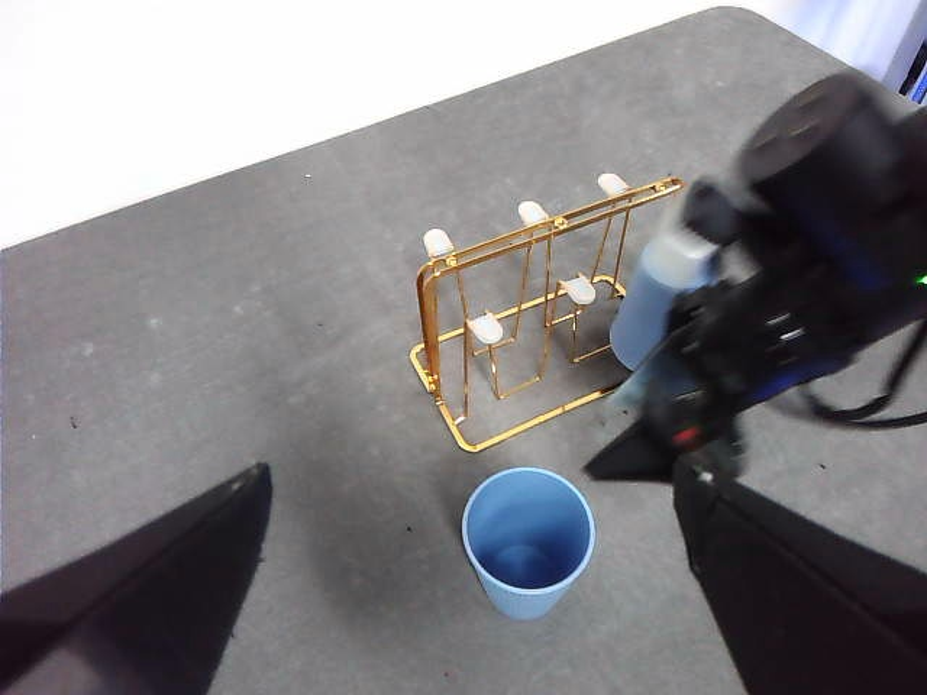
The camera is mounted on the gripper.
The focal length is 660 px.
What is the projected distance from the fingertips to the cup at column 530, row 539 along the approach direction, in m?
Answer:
0.303
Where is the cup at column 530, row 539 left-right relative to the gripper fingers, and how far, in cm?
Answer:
right by 4.3
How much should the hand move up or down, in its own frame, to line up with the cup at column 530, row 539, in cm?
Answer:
down by 24.0
